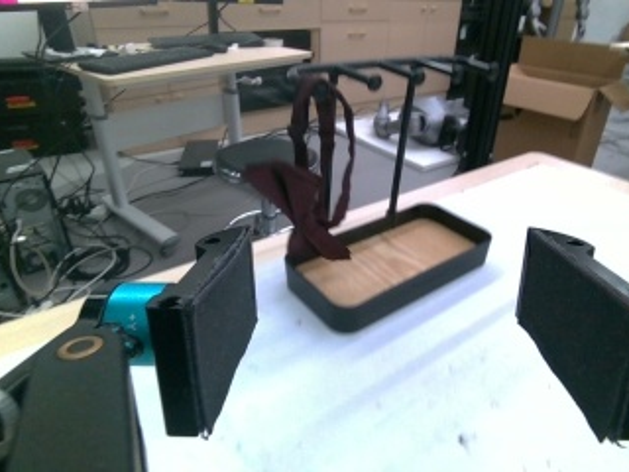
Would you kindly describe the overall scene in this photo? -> The photo shows a cluttered lab or workshop seen from between two black gripper fingers. A white work surface with a black stand fills the foreground. Behind it are a desk, a stool, cabinets, many cables and an open cardboard box.
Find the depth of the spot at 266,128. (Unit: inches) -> I'd say 112.9 in.
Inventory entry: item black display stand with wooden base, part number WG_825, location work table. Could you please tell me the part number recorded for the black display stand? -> WG_825
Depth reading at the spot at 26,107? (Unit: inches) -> 90.0 in.
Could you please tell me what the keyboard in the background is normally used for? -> Typing on a computer
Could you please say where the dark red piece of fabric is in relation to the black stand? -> The dark red fabric is hanging from the top of the black stand, over its base.
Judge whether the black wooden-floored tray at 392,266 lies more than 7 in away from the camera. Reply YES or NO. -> YES
